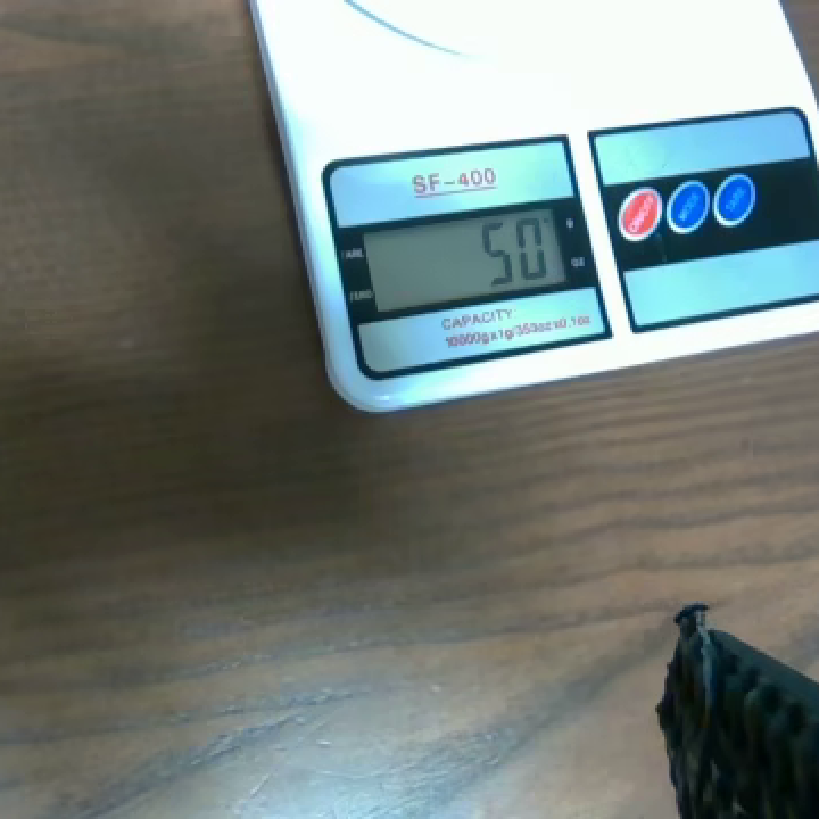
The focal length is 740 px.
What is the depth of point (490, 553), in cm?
18.9
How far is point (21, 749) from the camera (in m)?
0.166
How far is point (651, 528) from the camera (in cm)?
19.6
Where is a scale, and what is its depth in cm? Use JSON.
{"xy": [560, 160], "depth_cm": 19.4}
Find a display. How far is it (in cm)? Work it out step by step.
Position in the image: (481, 258)
Edges: (372, 273), (559, 244)
Size in the image = √((559 - 372)² + (273 - 244)²) = 189 px
Real size ≈ 5.0 cm
Distance = focal length × real size / size in the image = 740 × 5.0 / 189 = 19.6 cm
